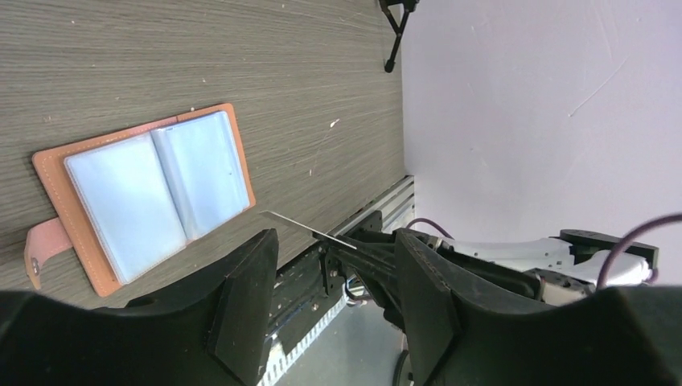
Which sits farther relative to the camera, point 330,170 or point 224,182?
point 330,170

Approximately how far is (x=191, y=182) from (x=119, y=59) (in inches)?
3.97

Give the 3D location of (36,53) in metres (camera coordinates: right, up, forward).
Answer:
(-0.177, 0.082, 0.200)

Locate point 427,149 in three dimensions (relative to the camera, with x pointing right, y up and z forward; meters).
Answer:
(0.193, 0.098, 0.776)

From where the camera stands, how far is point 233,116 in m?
0.326

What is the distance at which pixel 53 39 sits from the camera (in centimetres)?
20.6

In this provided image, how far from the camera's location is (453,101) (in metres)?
0.719

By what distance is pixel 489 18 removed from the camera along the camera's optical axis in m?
0.646

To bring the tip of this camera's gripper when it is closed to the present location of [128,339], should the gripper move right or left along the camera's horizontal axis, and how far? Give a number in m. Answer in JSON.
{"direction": "left", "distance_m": 0.027}

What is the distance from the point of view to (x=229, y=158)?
12.56 inches

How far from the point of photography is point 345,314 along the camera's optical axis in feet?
1.875

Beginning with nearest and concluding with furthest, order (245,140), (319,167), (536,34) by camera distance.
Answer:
1. (245,140)
2. (319,167)
3. (536,34)

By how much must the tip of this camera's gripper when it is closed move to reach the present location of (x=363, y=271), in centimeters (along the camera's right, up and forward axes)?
(1.8, -3.4, 8.4)

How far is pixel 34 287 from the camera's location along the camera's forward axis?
20.7 centimetres

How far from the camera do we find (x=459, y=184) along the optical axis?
76.5cm

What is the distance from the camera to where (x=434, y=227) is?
82.3cm

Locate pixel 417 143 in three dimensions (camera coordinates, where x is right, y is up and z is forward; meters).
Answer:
(0.173, 0.114, 0.781)

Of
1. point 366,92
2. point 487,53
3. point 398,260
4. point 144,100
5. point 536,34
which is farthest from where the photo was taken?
point 487,53

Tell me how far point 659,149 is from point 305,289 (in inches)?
24.92

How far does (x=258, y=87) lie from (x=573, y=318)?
359 millimetres

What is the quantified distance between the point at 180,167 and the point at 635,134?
2.345 ft

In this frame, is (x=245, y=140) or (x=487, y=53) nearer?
(x=245, y=140)

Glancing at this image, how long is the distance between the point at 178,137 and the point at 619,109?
2.278 ft

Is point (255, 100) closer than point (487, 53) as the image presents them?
Yes

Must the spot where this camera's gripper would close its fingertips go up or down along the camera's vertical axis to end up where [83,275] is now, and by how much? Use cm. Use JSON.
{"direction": "down", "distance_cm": 3.6}

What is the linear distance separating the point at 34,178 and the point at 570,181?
2.529 ft

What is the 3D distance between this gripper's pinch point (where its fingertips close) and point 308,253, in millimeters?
324
